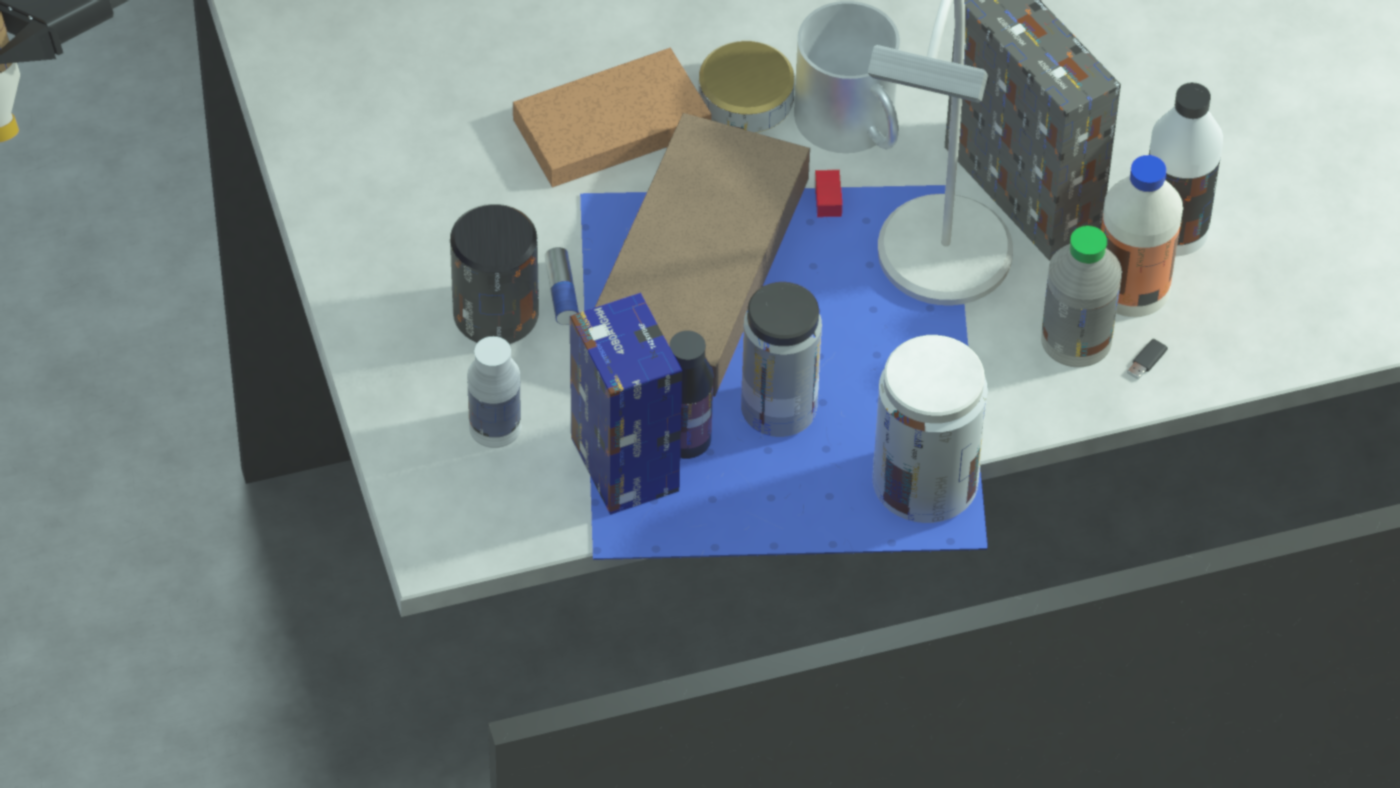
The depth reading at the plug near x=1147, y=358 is 4.24 meters.
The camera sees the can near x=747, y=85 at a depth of 4.37 meters.
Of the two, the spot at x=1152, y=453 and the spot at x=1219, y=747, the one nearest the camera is the spot at x=1219, y=747.
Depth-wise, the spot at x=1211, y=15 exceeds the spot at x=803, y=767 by 0.71 meters.
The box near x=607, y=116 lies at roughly 4.36 meters from the camera.
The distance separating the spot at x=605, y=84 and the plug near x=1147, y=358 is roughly 0.55 meters.
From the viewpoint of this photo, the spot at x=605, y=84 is 4.38 meters away.
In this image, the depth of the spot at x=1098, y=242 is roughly 4.14 meters.
